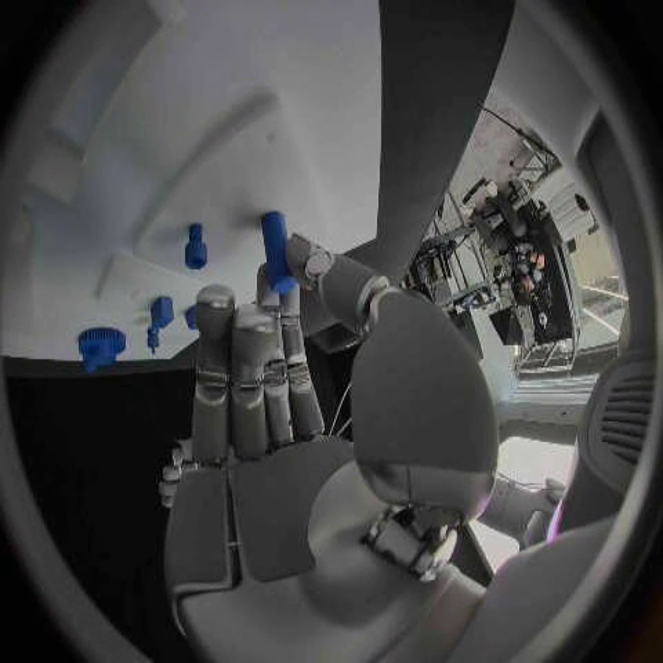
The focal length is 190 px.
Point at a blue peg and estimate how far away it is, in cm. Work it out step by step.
Position in the image: (275, 247)
Opposite edges: (270, 211), (283, 293)
Span in the image = √((283 - 270)² + (293 - 211)²) = 83 px
Actual span ≈ 4.6 cm
Depth = focal length · actual span / span in the image = 190 · 4.6 / 83 = 10.5 cm
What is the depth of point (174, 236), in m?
0.088
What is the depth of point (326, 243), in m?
0.182
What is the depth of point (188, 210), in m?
0.079
